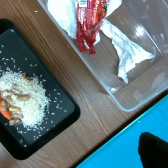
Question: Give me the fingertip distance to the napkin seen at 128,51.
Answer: 29.3 centimetres

